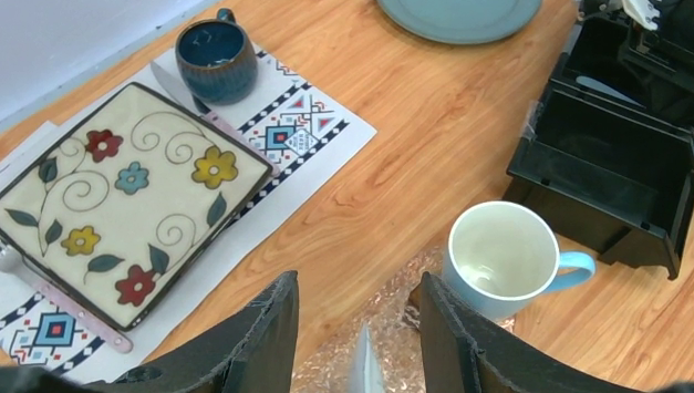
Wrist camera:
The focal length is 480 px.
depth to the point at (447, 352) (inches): 3.8
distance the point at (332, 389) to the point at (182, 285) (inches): 6.8
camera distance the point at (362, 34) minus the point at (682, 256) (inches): 7.6
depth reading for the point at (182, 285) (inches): 18.0
